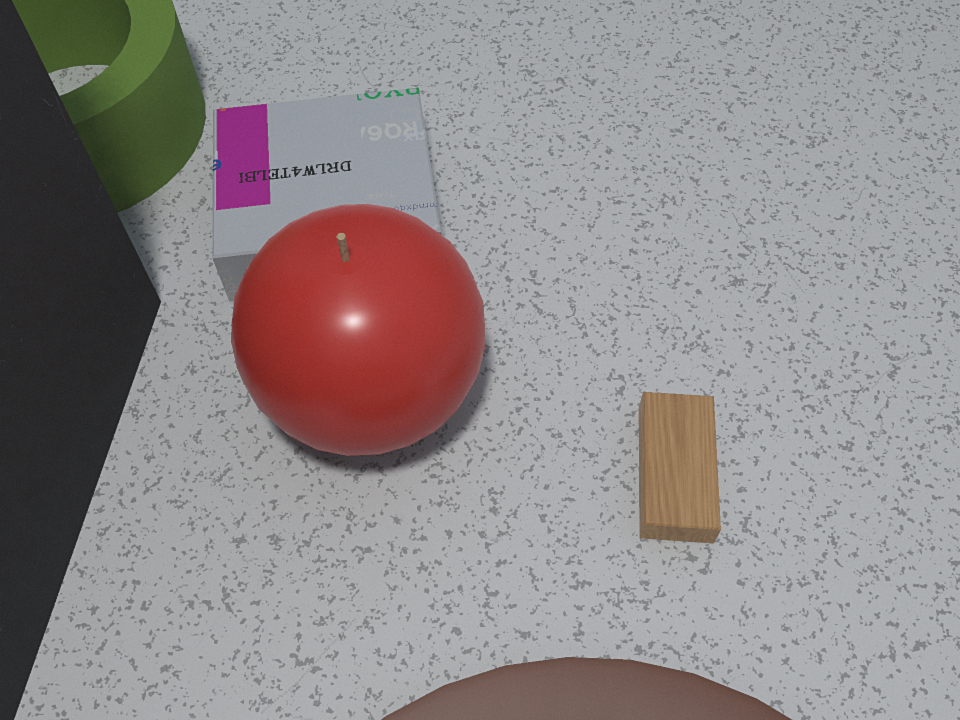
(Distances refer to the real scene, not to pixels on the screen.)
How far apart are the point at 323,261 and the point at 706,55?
235 mm

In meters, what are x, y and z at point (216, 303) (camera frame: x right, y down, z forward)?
(-0.098, -0.021, 0.366)

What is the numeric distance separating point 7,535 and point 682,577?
20.0cm

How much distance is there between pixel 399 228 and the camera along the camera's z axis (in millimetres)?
294

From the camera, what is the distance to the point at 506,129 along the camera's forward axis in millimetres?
412

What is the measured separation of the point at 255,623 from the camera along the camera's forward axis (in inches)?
11.90

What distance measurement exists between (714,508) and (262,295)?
153 millimetres

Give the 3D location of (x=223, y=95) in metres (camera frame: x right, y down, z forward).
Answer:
(-0.111, -0.114, 0.424)

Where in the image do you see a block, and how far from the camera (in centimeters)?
(678, 468), 31.5 centimeters

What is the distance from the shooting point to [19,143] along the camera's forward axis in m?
0.26

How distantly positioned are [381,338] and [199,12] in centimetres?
25.6

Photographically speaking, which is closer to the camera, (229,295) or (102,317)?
(102,317)

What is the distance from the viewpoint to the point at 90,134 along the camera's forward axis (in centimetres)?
35.6

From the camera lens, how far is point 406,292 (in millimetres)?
281

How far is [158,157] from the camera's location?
386 mm

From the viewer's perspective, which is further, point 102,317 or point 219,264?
point 219,264

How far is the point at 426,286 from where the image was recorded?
0.935ft

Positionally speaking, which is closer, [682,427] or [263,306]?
[263,306]
